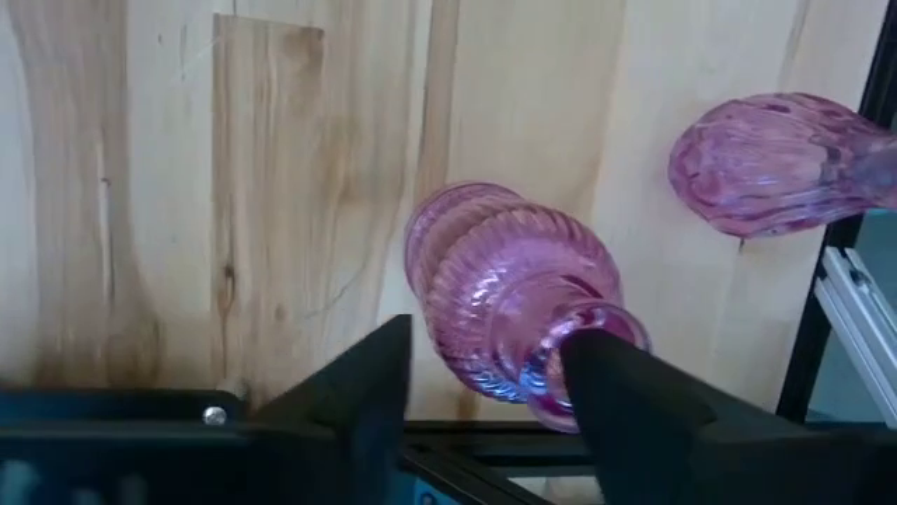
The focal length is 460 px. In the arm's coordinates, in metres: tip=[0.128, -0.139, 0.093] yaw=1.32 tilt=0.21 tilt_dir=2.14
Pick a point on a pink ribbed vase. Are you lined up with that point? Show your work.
Pink ribbed vase: pixel (512, 293)
Going straight down, the gripper lands at: (493, 335)
Gap right in the image: about 0.005 m
Gap up in the image: about 0.010 m
Image right, in the arm's axes = (cos(yaw), sin(yaw)) = (cos(1.32), sin(1.32)) = (0.248, 0.969)
Image up, in the arm's axes = (-sin(yaw), cos(yaw)) = (-0.969, 0.248)
Move = gap right * image right + gap up * image up = 0.005 * (0.248, 0.969) + 0.010 * (-0.969, 0.248) = (-0.008, 0.007) m
Goal = tip + move = (0.128, -0.139) + (-0.008, 0.007) = (0.120, -0.132) m
Length of the move = sqrt((-0.008)^2 + 0.007^2) = 0.011 m
Lined up (within 0.02 m)? 0.011 < 0.02, so yes
